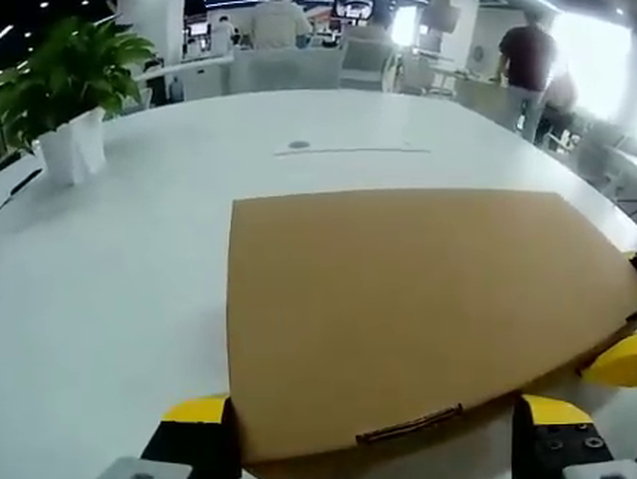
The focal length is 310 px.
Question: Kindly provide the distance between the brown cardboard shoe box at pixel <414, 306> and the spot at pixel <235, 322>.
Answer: around 7.7 centimeters

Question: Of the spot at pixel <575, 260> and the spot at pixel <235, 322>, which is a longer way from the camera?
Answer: the spot at pixel <575, 260>

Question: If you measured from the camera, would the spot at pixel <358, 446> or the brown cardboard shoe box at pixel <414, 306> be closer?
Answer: the spot at pixel <358, 446>

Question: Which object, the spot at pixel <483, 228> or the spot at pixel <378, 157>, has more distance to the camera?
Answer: the spot at pixel <378, 157>

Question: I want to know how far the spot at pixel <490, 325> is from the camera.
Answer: around 11.5 centimeters

